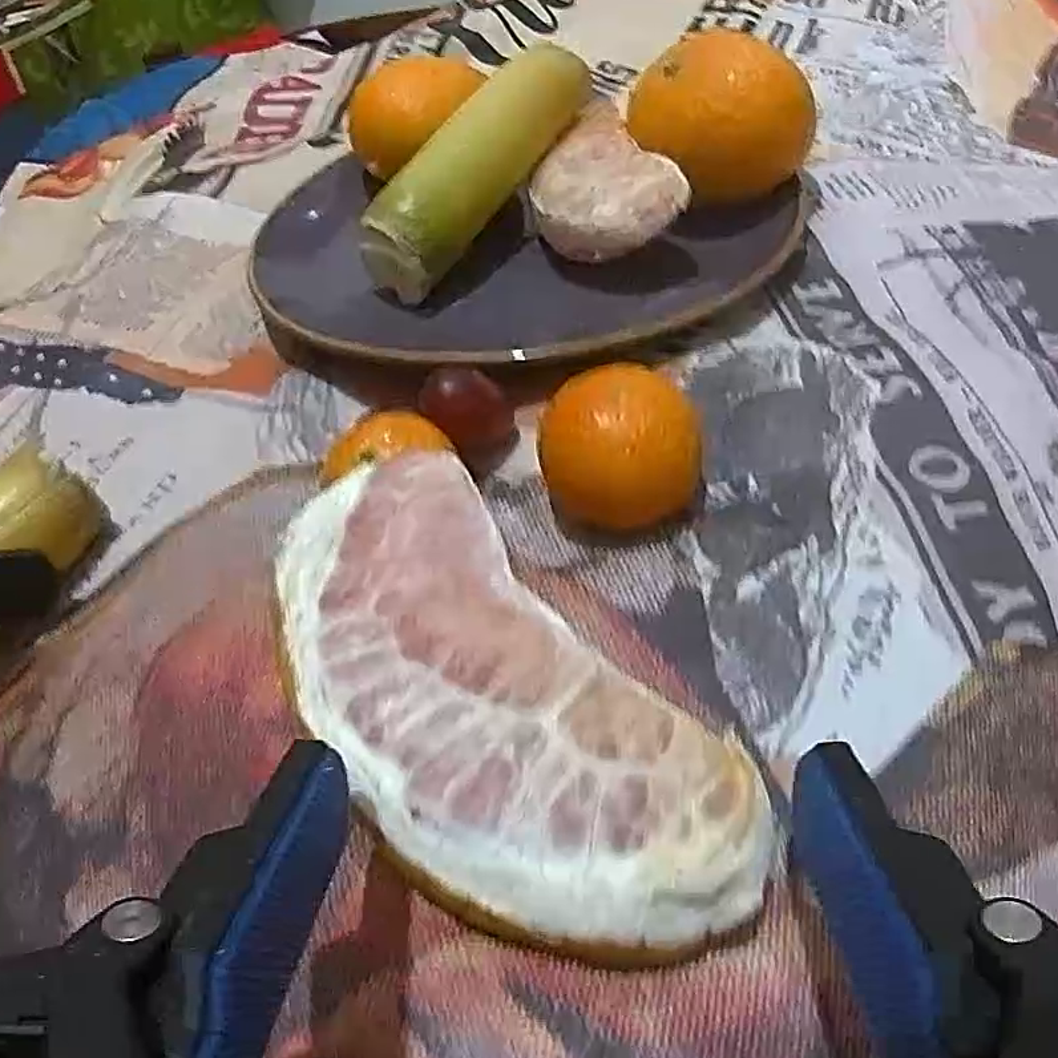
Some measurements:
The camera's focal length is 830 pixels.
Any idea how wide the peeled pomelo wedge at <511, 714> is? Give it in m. 0.049 m.
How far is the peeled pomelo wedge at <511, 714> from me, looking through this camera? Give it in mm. 132 mm.
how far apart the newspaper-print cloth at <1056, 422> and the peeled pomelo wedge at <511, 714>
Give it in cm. 16.9 cm.
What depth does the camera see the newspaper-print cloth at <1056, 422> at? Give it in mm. 195 mm.
